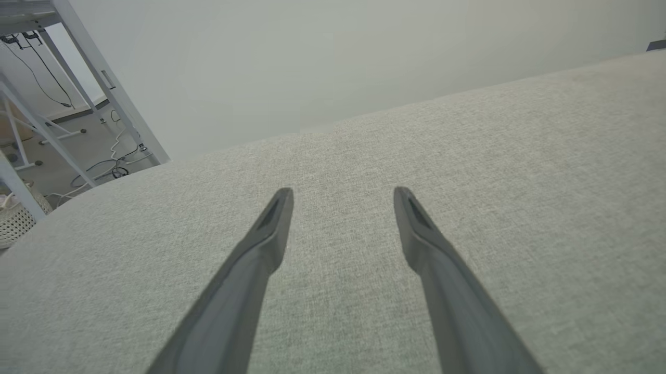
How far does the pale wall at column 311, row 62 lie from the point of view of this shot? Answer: It's 487 mm away.
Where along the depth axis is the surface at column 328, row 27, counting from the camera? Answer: Around 455 mm.
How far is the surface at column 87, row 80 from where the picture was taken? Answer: I'd say 2026 mm.
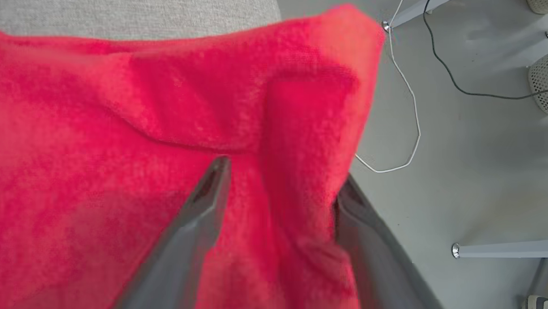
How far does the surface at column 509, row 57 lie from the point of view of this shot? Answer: It's 1061 mm away.
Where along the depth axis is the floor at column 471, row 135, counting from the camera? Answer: Around 922 mm.
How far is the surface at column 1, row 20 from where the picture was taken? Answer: I'd say 128 mm.
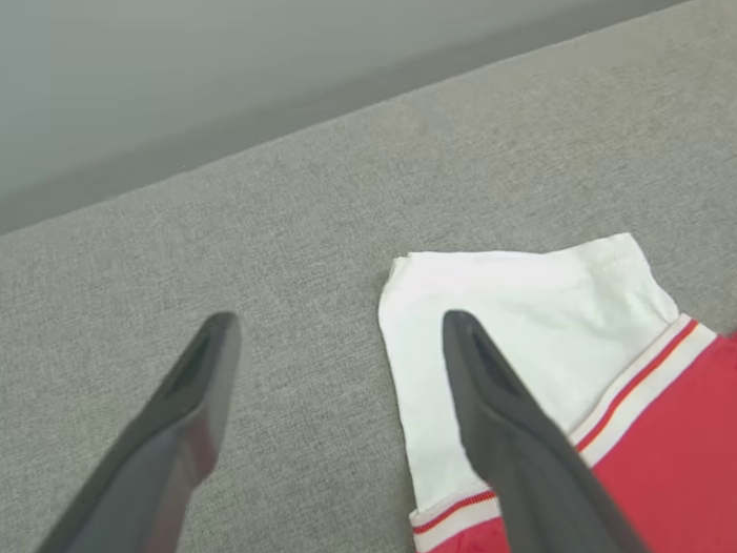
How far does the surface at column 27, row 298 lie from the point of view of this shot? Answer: It's 254 mm away.
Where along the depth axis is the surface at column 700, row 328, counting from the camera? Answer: Around 243 mm.
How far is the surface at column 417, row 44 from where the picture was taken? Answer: I'd say 525 mm.
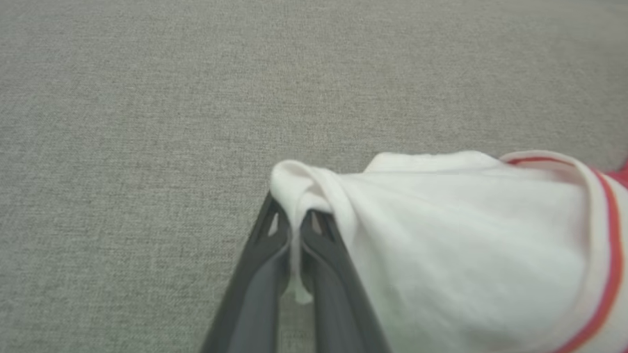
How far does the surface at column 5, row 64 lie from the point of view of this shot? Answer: It's 186 mm away.
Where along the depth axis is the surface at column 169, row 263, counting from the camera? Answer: Around 129 mm.
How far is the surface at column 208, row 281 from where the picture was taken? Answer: I'd say 127 mm.
